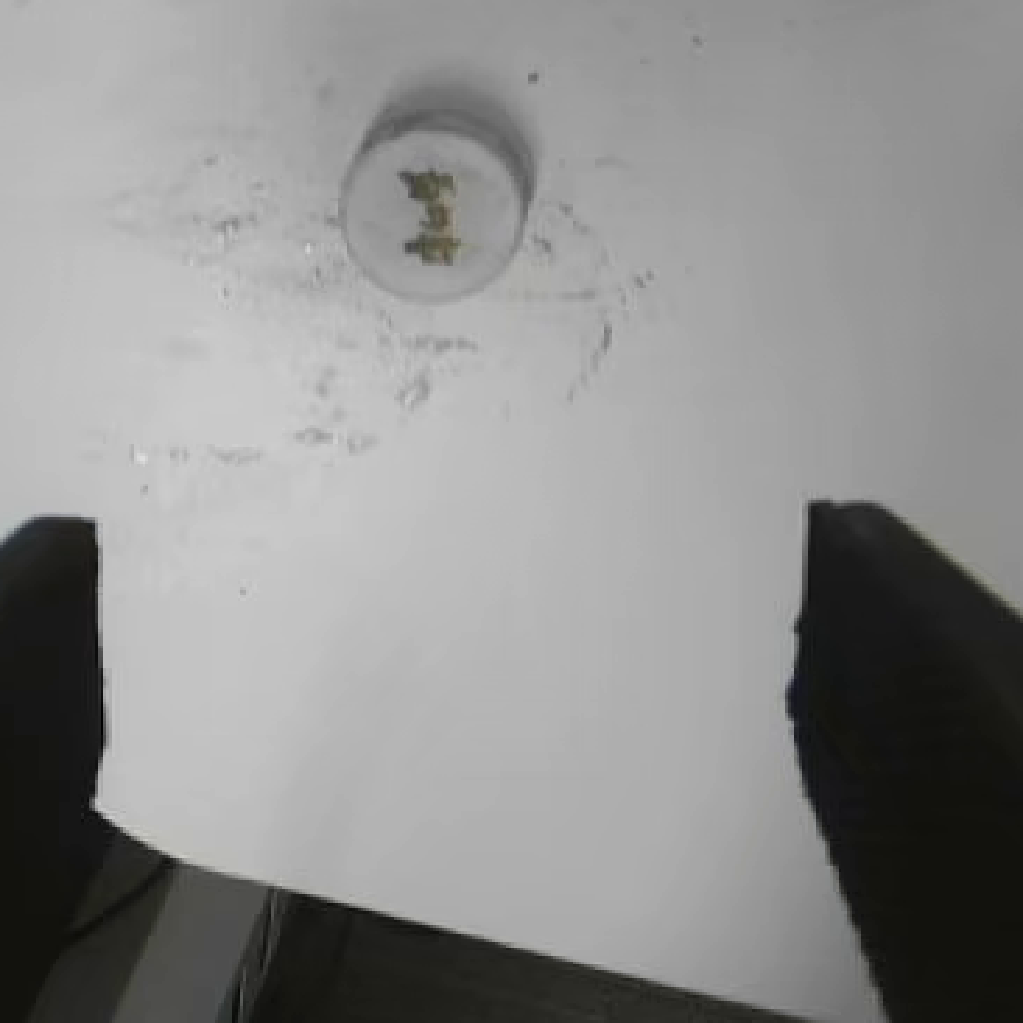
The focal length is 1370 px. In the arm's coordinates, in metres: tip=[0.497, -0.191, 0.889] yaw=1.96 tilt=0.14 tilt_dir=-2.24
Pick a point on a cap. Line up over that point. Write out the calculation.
Cap: at (437, 199)
Where the gripper would land: (485, 305)
Gap right in the picture ≈ -0.007 m
Gap up in the picture ≈ 0.017 m
Picture right, in the arm's axes = (cos(yaw), sin(yaw)) = (cos(1.96), sin(1.96)) = (-0.379, 0.925)
Picture up, in the arm's axes = (-sin(yaw), cos(yaw)) = (-0.925, -0.379)
Move = gap right × picture right + gap up × picture up = -0.007 × (-0.379, 0.925) + 0.017 × (-0.925, -0.379) = (-0.013, -0.013) m
Goal = tip + move = (0.497, -0.191) + (-0.013, -0.013) = (0.484, -0.204) m
Distance to move = √((-0.013)² + (-0.013)²) = 0.018 m
Lined up to begin with (within 0.02 m)? 0.018 < 0.02, so yes
